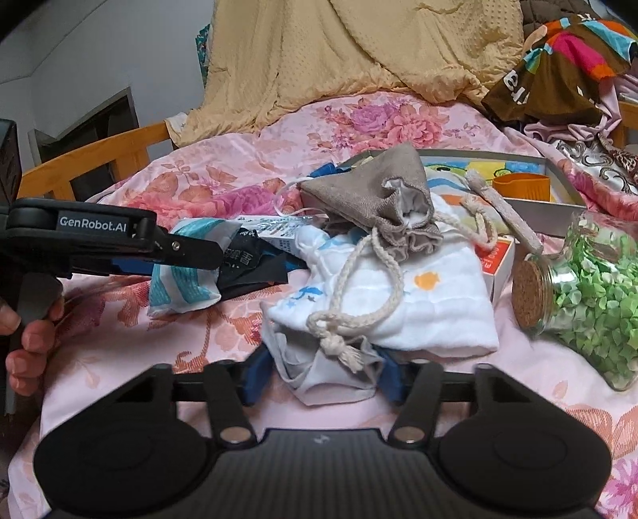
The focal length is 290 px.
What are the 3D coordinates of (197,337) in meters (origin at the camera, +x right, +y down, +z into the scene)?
(-0.086, 0.041, 0.187)

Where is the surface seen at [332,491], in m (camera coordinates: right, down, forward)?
(0.002, 0.037, 0.041)

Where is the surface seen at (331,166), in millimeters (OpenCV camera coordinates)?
(13, -176, 449)

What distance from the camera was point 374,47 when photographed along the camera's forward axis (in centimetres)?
73.1

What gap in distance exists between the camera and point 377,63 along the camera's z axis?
0.73 meters

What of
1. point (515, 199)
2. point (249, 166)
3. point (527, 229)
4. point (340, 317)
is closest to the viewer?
point (340, 317)

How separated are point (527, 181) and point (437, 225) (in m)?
0.22

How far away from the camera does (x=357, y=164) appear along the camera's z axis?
0.51 metres

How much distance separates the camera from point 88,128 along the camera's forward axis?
130.7cm

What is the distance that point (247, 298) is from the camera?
0.21 meters

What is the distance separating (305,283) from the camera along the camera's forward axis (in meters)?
0.21

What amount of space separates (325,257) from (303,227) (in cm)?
5.2

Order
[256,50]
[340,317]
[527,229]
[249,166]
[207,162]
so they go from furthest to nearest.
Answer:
[256,50] > [249,166] > [207,162] > [527,229] > [340,317]

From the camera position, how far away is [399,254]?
0.16 metres

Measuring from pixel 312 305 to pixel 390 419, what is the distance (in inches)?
2.74

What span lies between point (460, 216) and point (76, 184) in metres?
2.30

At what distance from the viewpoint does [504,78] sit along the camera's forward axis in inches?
19.94

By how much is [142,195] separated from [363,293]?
0.33m

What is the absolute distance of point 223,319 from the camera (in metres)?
0.20

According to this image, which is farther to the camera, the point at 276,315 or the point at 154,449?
the point at 276,315

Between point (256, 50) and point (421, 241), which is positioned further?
point (256, 50)

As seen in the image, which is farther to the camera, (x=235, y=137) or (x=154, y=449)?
(x=235, y=137)
